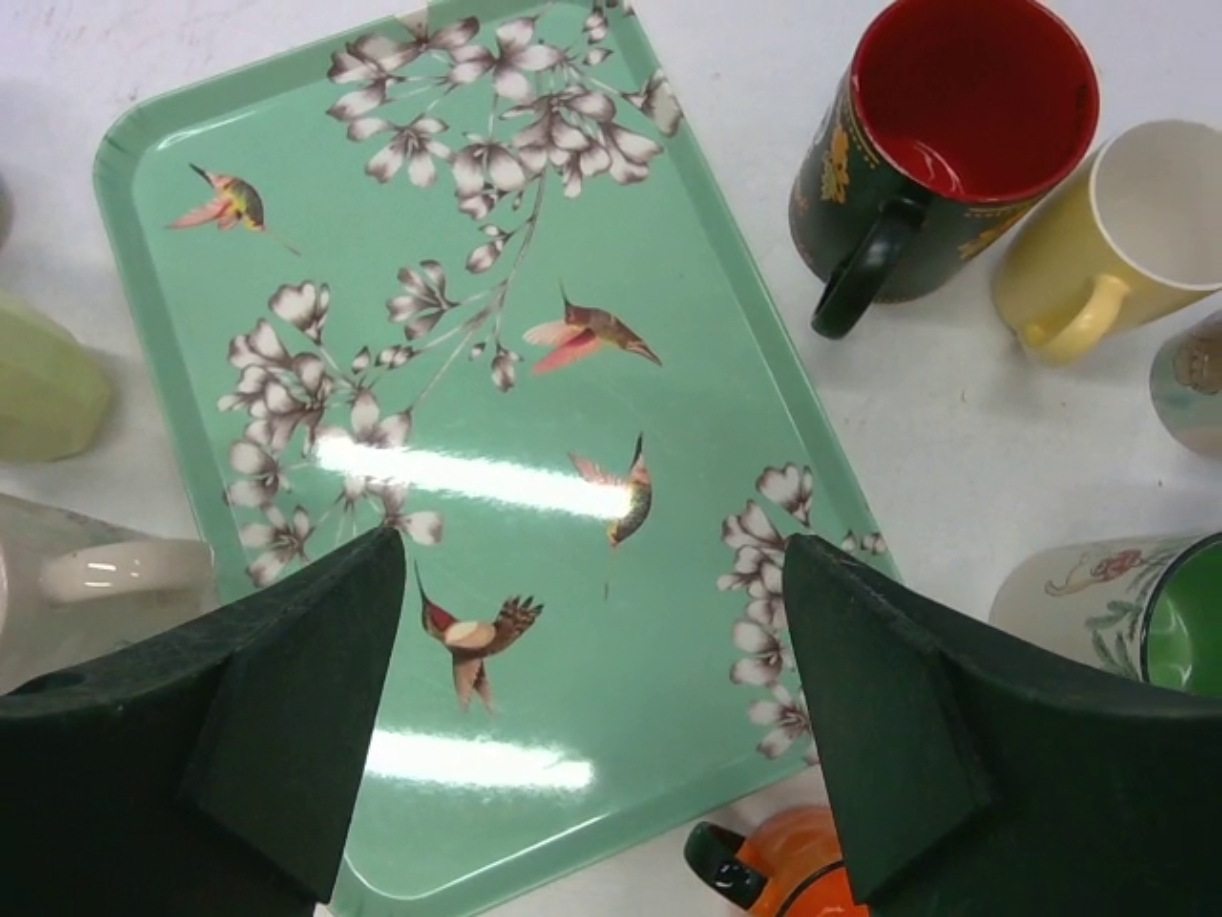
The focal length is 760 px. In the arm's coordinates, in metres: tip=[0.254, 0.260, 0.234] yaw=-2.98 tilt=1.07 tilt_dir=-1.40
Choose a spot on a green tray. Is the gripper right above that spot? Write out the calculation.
Green tray: pixel (686, 631)
Where the gripper would land: (600, 585)
Gap right in the image ≈ 0.042 m
Gap up in the image ≈ -0.022 m
Image right, in the arm's axes = (cos(yaw), sin(yaw)) = (cos(-2.98), sin(-2.98)) = (-0.987, -0.161)
Image up, in the arm's axes = (-sin(yaw), cos(yaw)) = (0.161, -0.987)
Move = gap right * image right + gap up * image up = 0.042 * (-0.987, -0.161) + (-0.022) * (0.161, -0.987) = (-0.045, 0.015) m
Target = tip + move = (0.254, 0.260) + (-0.045, 0.015) = (0.209, 0.275) m
Length of the move = sqrt((-0.045)^2 + 0.015^2) = 0.047 m
Lined up (within 0.02 m)? 0.047 >= 0.02, so no
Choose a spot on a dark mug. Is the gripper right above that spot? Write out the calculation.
Dark mug: pixel (946, 144)
Where the gripper would land: (600, 585)
Gap right in the image ≈ 0.179 m
Gap up in the image ≈ 0.228 m
Image right, in the arm's axes = (cos(yaw), sin(yaw)) = (cos(-2.98), sin(-2.98)) = (-0.987, -0.161)
Image up, in the arm's axes = (-sin(yaw), cos(yaw)) = (0.161, -0.987)
Move = gap right * image right + gap up * image up = 0.179 * (-0.987, -0.161) + 0.228 * (0.161, -0.987) = (-0.140, -0.254) m
Target = tip + move = (0.254, 0.260) + (-0.140, -0.254) = (0.114, 0.006) m
Length of the move = sqrt((-0.140)^2 + (-0.254)^2) = 0.290 m
Lined up (within 0.02 m)? 0.290 >= 0.02, so no
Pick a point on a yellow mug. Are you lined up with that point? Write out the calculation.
Yellow mug: pixel (1127, 239)
Where the gripper would land: (600, 585)
Gap right in the image ≈ 0.238 m
Gap up in the image ≈ 0.154 m
Image right, in the arm's axes = (cos(yaw), sin(yaw)) = (cos(-2.98), sin(-2.98)) = (-0.987, -0.161)
Image up, in the arm's axes = (-sin(yaw), cos(yaw)) = (0.161, -0.987)
Move = gap right * image right + gap up * image up = 0.238 * (-0.987, -0.161) + 0.154 * (0.161, -0.987) = (-0.210, -0.190) m
Target = tip + move = (0.254, 0.260) + (-0.210, -0.190) = (0.044, 0.070) m
Length of the move = sqrt((-0.210)^2 + (-0.190)^2) = 0.283 m
Lined up (within 0.02 m)? 0.283 >= 0.02, so no
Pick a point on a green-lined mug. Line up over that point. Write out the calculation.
Green-lined mug: pixel (1173, 619)
Where the gripper would land: (600, 585)
Gap right in the image ≈ 0.283 m
Gap up in the image ≈ -0.015 m
Image right, in the arm's axes = (cos(yaw), sin(yaw)) = (cos(-2.98), sin(-2.98)) = (-0.987, -0.161)
Image up, in the arm's axes = (-sin(yaw), cos(yaw)) = (0.161, -0.987)
Move = gap right * image right + gap up * image up = 0.283 * (-0.987, -0.161) + (-0.015) * (0.161, -0.987) = (-0.282, -0.031) m
Target = tip + move = (0.254, 0.260) + (-0.282, -0.031) = (-0.028, 0.229) m
Length of the move = sqrt((-0.282)^2 + (-0.031)^2) = 0.284 m
Lined up before moving (within 0.02 m)? 0.284 >= 0.02, so no
